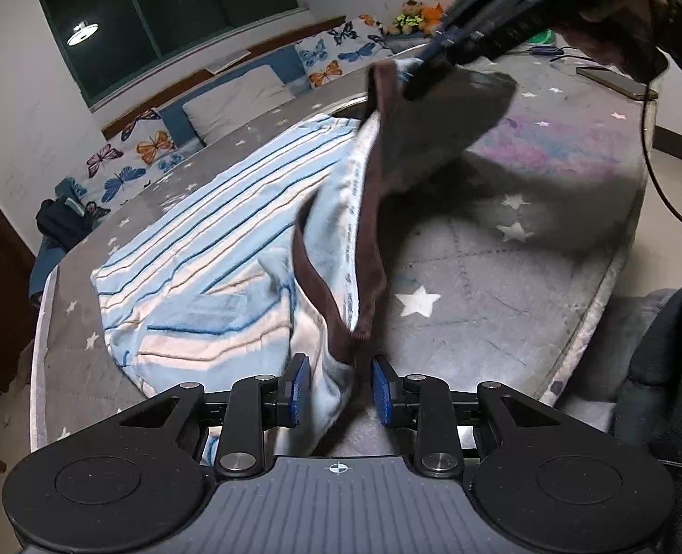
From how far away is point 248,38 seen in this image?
6.793 feet

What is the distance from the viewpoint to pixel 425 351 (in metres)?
0.17

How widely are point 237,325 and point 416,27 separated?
214.9cm

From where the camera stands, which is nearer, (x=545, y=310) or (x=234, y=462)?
(x=234, y=462)

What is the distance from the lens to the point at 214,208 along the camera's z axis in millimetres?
353

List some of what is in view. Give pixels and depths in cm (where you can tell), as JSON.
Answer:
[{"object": "plain grey pillow", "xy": [235, 102], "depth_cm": 161.6}, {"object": "brown hem", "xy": [319, 284]}, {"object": "butterfly-printed cushions", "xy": [327, 59], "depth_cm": 177.3}, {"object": "dark smartphone", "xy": [616, 82]}, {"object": "grey star-printed mattress cover", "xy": [478, 277], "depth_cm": 18.8}]

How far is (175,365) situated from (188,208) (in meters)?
0.25

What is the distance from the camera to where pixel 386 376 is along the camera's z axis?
113mm

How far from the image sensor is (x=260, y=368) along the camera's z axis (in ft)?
0.58

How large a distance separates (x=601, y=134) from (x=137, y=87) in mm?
2502

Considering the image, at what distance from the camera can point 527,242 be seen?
196 mm

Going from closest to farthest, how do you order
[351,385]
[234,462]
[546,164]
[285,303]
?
[234,462] < [351,385] < [285,303] < [546,164]

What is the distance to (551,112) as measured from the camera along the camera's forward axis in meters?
0.33

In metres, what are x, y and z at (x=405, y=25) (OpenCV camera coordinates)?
(0.397, -1.540, 1.652)

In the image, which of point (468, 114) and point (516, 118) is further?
point (516, 118)

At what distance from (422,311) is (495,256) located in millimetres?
61

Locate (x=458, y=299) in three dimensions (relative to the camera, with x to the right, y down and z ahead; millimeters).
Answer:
(64, 12, 181)

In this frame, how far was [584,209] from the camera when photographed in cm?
20.2
